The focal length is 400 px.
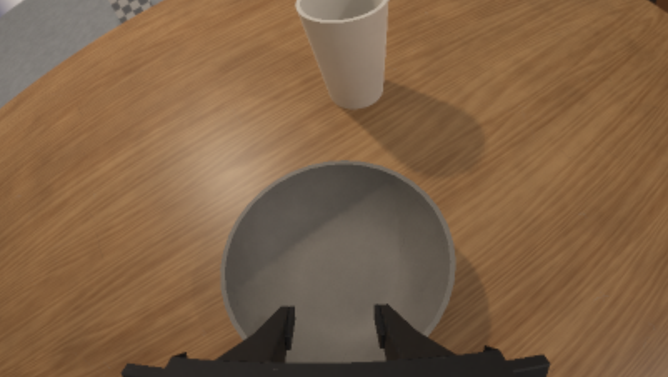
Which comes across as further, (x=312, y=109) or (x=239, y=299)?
(x=312, y=109)

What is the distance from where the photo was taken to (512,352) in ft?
0.666

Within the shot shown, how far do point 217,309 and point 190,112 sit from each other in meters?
0.192

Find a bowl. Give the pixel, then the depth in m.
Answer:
(338, 259), 0.249 m

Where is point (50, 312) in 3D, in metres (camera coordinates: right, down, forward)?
(-0.230, 0.102, 0.258)

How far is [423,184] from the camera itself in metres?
0.274

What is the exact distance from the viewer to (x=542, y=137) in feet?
0.917

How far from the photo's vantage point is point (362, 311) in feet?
0.749

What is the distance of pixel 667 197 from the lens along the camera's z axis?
23.3 cm

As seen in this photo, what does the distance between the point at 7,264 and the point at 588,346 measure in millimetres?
477

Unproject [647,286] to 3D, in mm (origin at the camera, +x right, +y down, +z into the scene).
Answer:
(208, 65, 204)

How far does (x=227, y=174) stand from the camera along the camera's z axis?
30.5 cm

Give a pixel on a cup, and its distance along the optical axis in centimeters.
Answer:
(348, 40), 25.5 centimeters

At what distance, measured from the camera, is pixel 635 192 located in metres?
0.241

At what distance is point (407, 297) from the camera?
8.86 inches

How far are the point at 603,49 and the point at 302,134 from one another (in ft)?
1.033

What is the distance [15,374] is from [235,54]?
0.369 metres
